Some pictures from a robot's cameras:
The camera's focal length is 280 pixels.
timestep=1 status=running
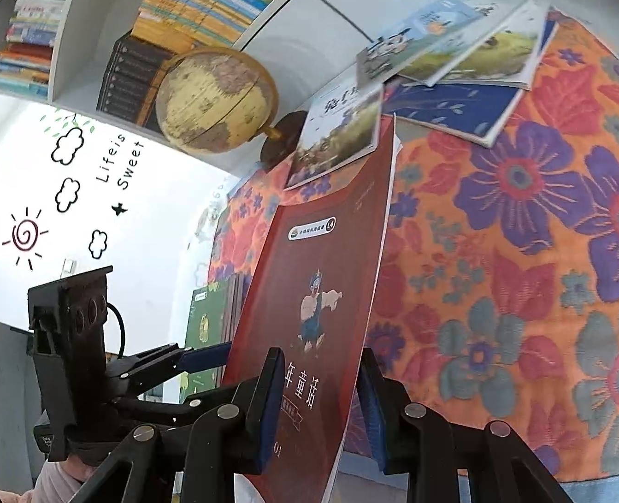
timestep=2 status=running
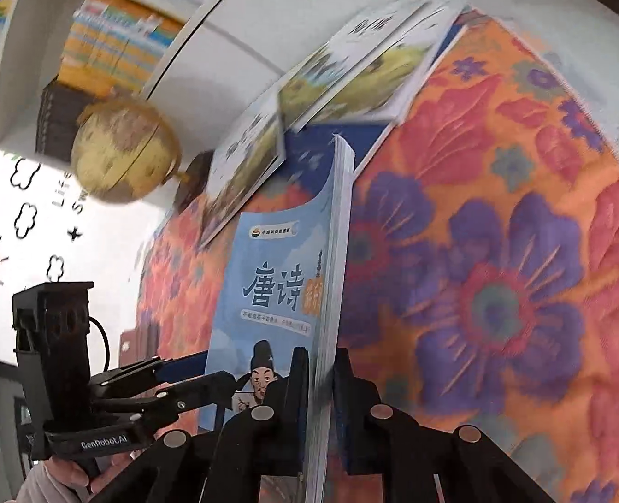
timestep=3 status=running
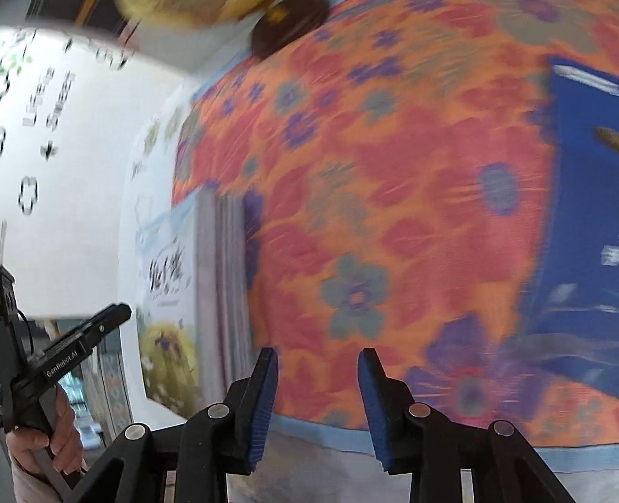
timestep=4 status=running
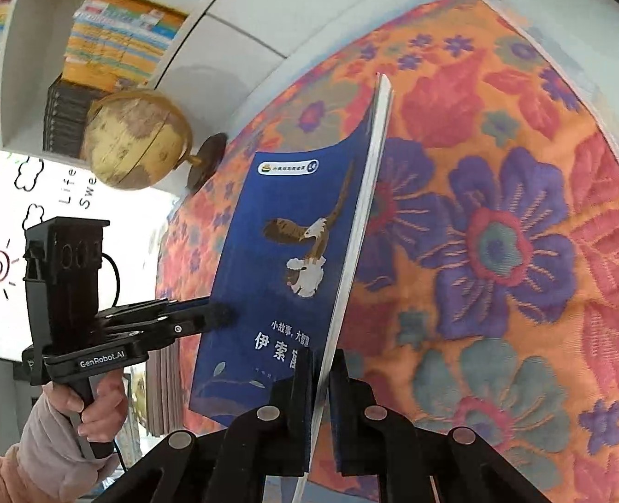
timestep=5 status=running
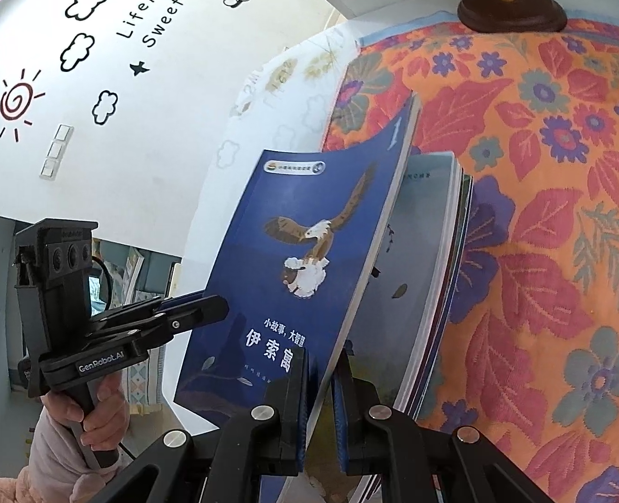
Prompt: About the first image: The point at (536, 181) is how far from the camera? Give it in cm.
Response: About 15.4cm.

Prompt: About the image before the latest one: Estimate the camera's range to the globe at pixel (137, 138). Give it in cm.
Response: About 34.8cm.

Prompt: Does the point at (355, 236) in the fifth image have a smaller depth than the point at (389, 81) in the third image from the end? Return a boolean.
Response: True

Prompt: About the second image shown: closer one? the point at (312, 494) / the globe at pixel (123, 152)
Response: The point at (312, 494).

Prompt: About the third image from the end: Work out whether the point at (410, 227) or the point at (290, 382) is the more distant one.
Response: The point at (290, 382).

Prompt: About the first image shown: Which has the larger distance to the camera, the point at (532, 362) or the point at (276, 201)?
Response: The point at (276, 201).

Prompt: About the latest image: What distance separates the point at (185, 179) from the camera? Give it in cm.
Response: About 124.0cm.

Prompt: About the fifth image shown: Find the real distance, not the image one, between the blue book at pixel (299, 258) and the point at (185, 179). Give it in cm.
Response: About 127.1cm.

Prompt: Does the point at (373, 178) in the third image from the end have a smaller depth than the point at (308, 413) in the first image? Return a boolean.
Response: False

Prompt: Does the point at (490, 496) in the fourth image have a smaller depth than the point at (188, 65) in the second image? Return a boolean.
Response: True

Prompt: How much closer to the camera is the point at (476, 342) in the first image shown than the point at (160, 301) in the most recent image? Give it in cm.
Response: 5.7cm.

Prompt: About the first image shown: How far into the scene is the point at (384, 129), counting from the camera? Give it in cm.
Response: About 29.1cm.

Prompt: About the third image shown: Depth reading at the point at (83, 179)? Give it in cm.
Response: About 108.9cm.

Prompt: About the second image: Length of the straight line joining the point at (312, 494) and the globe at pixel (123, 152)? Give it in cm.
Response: About 44.0cm.

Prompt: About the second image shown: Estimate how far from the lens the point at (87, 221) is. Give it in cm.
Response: About 141.6cm.

